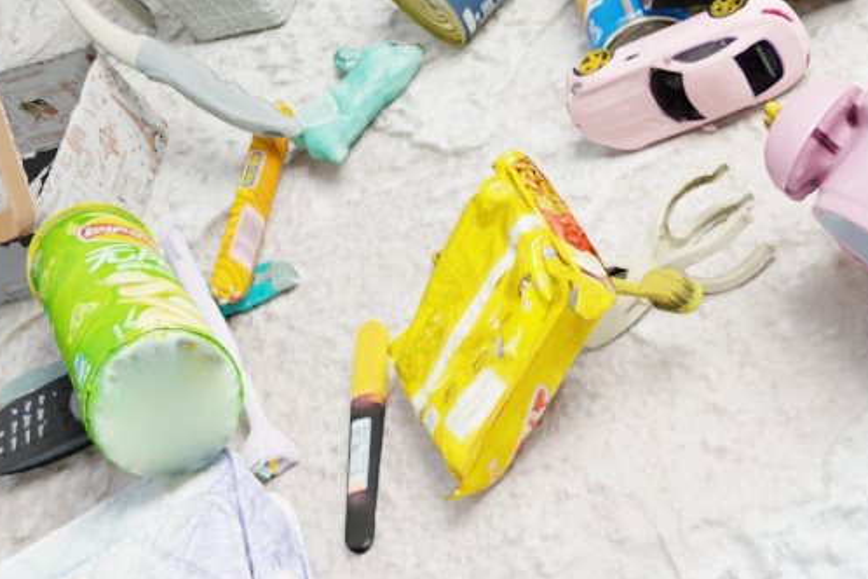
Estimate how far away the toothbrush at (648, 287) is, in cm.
73.7
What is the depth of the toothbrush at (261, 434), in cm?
83.9
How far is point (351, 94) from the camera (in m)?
0.901
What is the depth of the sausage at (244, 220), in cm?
89.7
